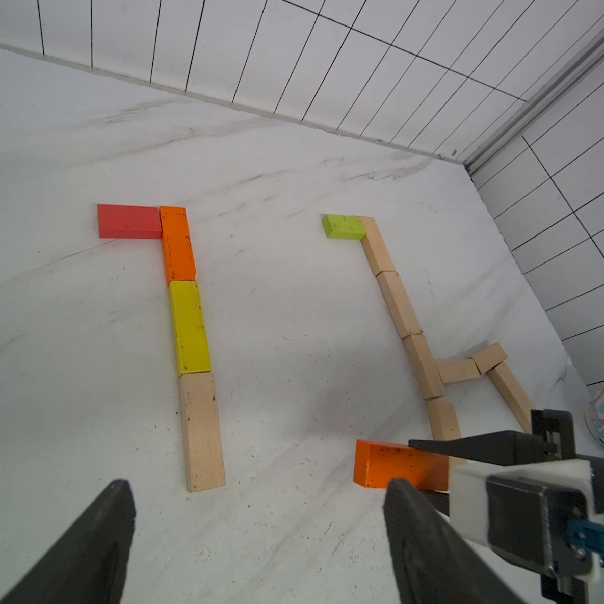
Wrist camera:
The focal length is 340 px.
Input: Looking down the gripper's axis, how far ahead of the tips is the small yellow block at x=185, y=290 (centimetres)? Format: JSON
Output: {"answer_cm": 24.3}
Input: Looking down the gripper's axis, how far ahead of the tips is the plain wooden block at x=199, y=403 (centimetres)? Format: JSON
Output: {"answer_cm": 16.5}
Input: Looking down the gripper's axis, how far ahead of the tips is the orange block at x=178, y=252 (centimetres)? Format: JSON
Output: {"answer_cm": 27.4}
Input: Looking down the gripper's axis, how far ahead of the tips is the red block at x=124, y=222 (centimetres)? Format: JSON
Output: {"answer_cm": 27.8}
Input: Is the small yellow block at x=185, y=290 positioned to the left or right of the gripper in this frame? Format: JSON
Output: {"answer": "left"}
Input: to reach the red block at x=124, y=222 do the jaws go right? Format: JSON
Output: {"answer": false}
